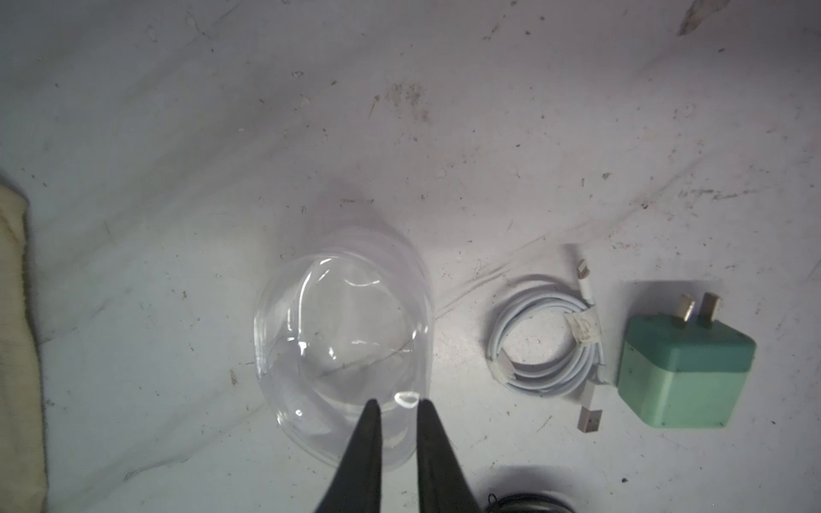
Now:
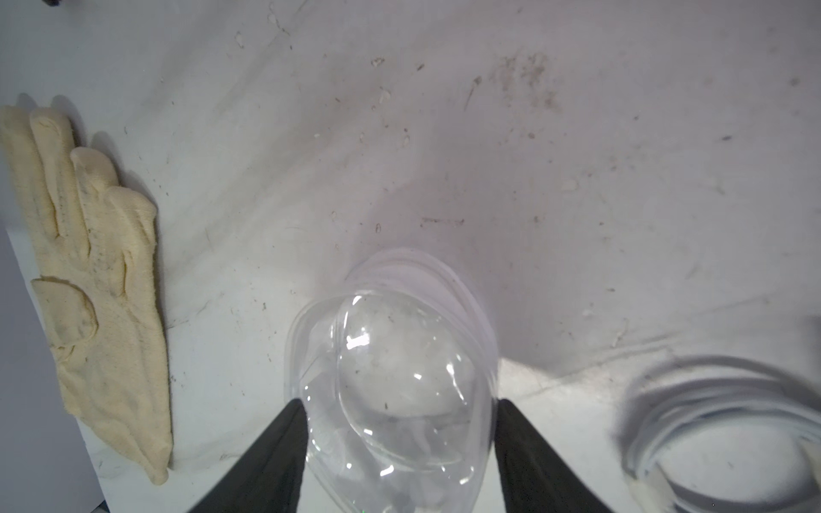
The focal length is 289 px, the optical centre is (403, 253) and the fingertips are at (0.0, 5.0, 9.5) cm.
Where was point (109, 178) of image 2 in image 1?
out of view
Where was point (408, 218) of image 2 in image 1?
[329, 200]
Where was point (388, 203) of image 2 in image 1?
[312, 188]
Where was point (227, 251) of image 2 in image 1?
[135, 242]
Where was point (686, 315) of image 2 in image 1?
[509, 252]
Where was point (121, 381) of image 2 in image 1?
out of view
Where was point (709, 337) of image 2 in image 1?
[522, 264]
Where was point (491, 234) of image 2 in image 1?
[394, 209]
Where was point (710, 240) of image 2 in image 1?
[516, 205]
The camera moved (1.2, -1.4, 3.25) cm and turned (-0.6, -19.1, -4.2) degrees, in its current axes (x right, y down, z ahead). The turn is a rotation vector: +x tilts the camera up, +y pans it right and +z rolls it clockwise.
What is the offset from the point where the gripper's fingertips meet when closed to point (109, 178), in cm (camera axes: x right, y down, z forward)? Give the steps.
Same point in image 1: out of view, so can't triangulate
Estimated depth ≈ 16.4 cm
Right of the camera ≈ -16.7 cm
Down from the camera ≈ -4.0 cm
Offset = (right, down, depth) - fingertips = (-16.7, -4.0, 16.4) - (0.0, 5.0, 9.5) = (-16.7, -9.0, 6.9) cm
Would closing now pinch that exact spot? no
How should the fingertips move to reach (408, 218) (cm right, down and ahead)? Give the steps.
Same point in image 1: (329, 200)
Lens distortion: small
With the camera's turn undone = (329, 200) rotated by (0.6, 19.1, 4.2) degrees = (431, 197)
Parallax in x = 431 - 408 = 23 px
Pixels from centre = 431 - 403 = 28 px
Depth = (focal length × move right - pixels from centre × move ahead) / parallax = (289 × 1.2 - 28 × 3.25) / 23 = (346.8 - 91) / 23 = 255.8 / 23 = 11.1 cm
Right of the camera = (x - centre x) × depth / focal length = (408 - 403) × 11.1 / 289 = 0.2 cm
Down from the camera = (y - centre y) × depth / focal length = (218 - 253) × 11.1 / 289 = -1.3 cm
Offset = (right, down, depth) - fingertips = (0.2, -1.3, 11.1) - (0.0, 5.0, 9.5) = (0.2, -6.3, 1.6) cm
Would closing now pinch that exact spot? no
